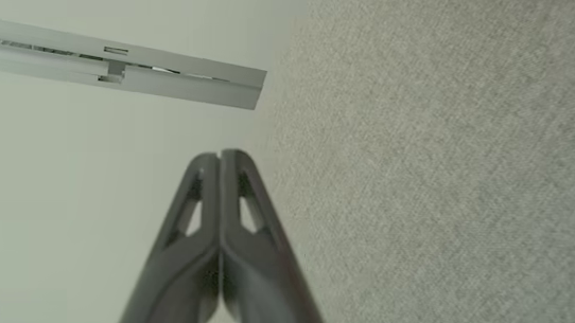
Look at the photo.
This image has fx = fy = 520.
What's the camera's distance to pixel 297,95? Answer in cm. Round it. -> 36 centimeters
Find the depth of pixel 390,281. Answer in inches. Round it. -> 9 inches
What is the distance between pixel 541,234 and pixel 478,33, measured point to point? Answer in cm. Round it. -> 8 centimeters
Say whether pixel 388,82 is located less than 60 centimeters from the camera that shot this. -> yes
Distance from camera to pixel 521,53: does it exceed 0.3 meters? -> no
